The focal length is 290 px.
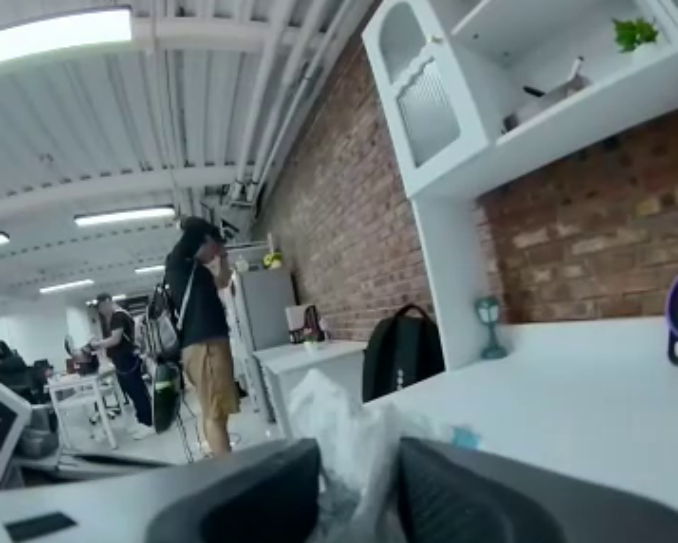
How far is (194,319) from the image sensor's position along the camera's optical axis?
143.5cm

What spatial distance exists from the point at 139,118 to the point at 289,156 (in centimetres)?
139.7

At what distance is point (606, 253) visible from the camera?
56.4cm

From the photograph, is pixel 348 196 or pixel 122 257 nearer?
pixel 348 196

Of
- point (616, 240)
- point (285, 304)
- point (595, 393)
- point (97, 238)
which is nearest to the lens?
point (595, 393)

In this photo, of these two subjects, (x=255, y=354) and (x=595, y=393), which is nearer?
(x=595, y=393)

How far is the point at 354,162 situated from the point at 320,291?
1126mm

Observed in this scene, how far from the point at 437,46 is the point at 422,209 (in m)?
0.433

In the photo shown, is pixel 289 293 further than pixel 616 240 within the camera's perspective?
Yes

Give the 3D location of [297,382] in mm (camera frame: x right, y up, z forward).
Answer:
(-223, -577, 1428)

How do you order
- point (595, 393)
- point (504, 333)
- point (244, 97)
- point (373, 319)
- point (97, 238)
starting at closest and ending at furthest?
1. point (595, 393)
2. point (504, 333)
3. point (373, 319)
4. point (244, 97)
5. point (97, 238)

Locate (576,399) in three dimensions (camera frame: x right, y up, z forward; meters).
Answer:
(0.410, -0.218, 0.375)

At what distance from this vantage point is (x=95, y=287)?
12.745 feet

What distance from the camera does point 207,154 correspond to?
2.942m

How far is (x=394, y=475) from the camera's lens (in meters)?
0.091

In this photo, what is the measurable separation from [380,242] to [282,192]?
1817 millimetres

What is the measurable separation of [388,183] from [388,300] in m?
0.608

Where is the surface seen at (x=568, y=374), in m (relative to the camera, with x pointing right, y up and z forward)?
(0.486, -0.214, 0.479)

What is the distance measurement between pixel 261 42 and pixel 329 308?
6.312ft

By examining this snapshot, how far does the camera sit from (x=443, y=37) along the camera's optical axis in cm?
57.2

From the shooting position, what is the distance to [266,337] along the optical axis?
8.587ft

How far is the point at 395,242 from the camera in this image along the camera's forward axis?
138.5cm

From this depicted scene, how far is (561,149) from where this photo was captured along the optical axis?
1.812ft
